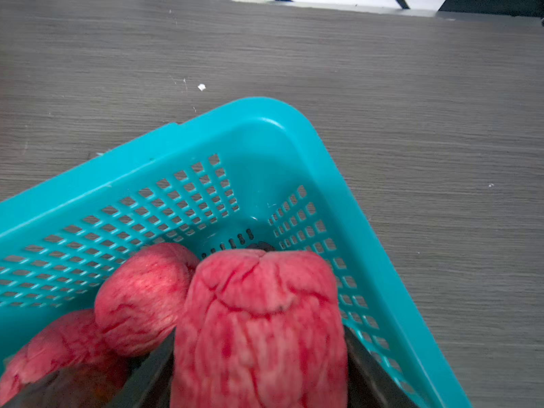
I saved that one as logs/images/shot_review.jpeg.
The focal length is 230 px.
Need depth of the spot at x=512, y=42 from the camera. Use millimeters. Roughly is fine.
269 millimeters.

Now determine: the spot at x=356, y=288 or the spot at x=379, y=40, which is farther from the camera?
The spot at x=379, y=40.

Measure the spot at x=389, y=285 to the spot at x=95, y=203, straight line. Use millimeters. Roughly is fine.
140 millimeters.

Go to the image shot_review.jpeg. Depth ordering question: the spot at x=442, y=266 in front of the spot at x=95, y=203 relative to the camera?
Nope.

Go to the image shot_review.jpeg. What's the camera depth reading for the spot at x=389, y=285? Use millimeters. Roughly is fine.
102 millimeters.

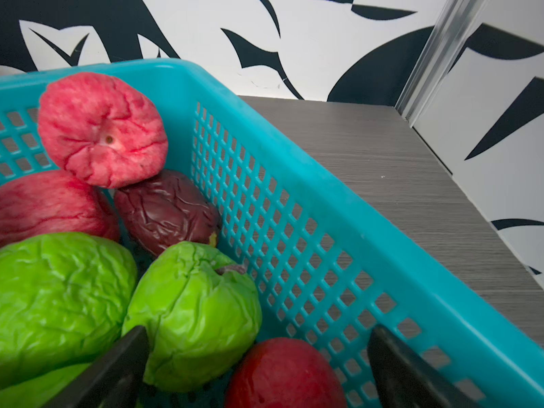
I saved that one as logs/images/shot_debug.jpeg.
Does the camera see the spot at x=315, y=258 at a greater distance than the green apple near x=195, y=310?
Yep.

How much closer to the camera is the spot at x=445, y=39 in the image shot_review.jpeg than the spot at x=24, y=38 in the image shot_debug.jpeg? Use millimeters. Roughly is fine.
68 millimeters.

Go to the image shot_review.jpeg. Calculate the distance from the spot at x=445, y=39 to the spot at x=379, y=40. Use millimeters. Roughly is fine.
76 millimeters.

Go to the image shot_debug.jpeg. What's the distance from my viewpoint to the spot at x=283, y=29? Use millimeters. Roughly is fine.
352 millimeters.

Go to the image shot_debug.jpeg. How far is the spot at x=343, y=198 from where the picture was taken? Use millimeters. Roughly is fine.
100 millimeters.

